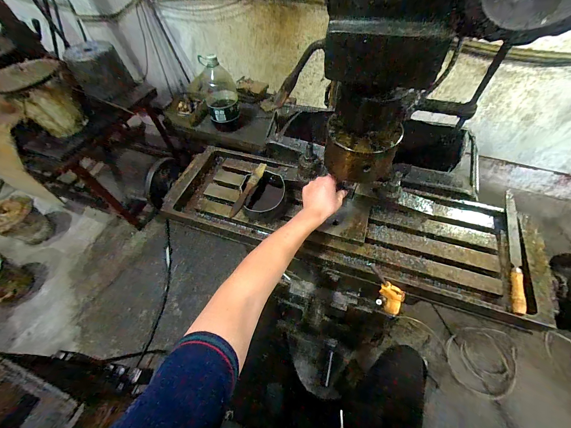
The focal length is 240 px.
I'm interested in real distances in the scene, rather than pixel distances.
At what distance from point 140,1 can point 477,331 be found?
272.7cm

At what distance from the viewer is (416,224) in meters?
0.522

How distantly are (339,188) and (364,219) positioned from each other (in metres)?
0.083

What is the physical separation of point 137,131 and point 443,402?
2078mm

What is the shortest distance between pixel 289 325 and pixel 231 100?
1.218 m

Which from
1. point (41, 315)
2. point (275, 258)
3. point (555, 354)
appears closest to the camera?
point (275, 258)

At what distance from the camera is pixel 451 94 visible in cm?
131.6

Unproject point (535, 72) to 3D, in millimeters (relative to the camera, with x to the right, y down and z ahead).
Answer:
(1196, -678, 1154)

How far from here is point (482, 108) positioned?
136.8cm

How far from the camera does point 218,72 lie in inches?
48.54

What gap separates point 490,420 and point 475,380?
136 millimetres

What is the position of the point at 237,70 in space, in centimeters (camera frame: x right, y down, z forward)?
(-34.1, -102.0, 171.7)

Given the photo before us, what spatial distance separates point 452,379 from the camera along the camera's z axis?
1071 millimetres

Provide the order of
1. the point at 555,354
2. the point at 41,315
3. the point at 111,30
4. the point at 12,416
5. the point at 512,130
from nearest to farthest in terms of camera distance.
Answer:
the point at 12,416 → the point at 555,354 → the point at 41,315 → the point at 512,130 → the point at 111,30

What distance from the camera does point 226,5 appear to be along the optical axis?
1493 mm

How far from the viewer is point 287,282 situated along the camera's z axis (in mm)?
635

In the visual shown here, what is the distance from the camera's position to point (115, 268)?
4.389ft

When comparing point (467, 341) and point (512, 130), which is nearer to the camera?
point (467, 341)

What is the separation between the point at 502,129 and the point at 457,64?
1.629 feet

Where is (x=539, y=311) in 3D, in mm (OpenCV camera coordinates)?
(440, 170, 420)

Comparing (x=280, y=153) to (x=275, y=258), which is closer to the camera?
(x=275, y=258)

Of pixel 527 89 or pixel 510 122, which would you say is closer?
pixel 527 89

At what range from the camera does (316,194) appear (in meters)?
0.473
